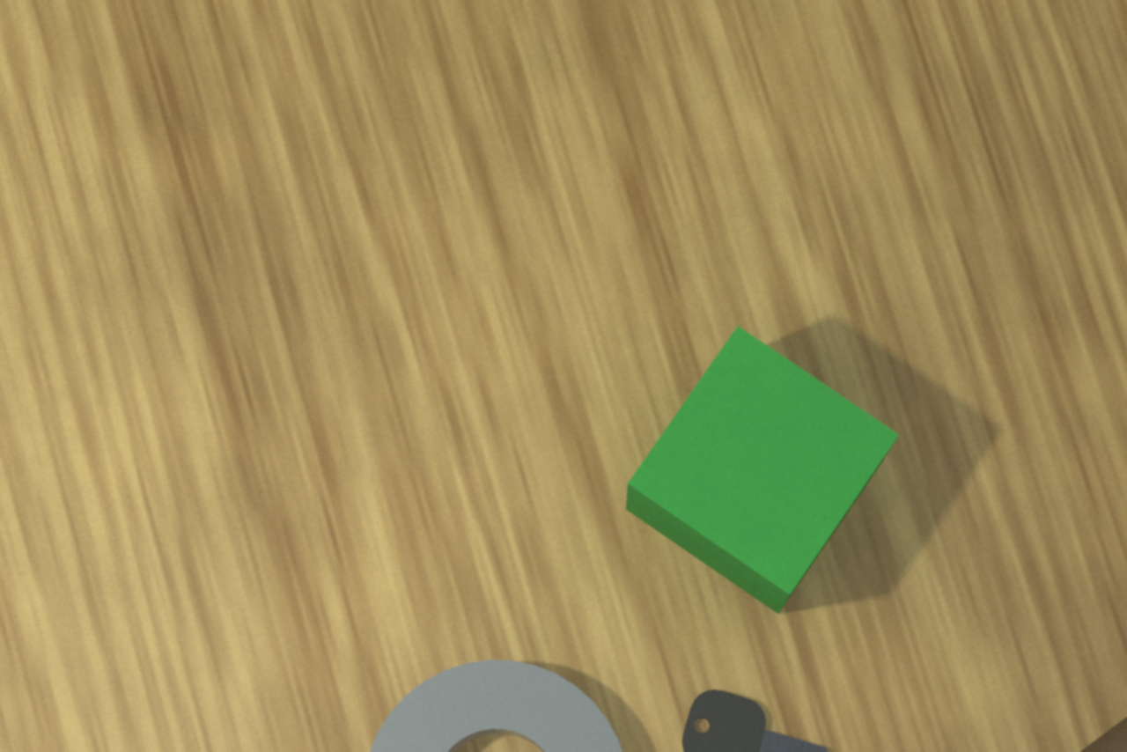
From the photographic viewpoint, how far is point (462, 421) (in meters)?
0.81

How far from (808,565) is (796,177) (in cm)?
11.9

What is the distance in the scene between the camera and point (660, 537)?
805 millimetres

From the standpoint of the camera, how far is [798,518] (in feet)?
2.48

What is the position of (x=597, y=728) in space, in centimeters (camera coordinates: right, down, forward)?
(0.8, 8.8, 77.8)

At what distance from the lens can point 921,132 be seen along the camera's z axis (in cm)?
82.3

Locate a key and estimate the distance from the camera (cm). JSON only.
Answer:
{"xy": [735, 727], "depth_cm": 79.3}

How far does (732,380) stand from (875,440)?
3.8cm

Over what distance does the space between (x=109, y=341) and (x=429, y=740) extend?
5.41 inches

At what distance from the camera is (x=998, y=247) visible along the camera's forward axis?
81.8 centimetres

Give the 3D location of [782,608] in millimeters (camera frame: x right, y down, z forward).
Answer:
(56, 60, 802)

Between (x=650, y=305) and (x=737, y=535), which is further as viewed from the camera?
(x=650, y=305)

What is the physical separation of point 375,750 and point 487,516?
7.0 cm

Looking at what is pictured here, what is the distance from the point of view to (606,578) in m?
0.80

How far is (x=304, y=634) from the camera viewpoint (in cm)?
80.2

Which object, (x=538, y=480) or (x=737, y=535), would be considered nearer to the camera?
(x=737, y=535)

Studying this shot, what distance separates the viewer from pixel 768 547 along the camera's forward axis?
75.6 cm

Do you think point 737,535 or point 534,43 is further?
point 534,43
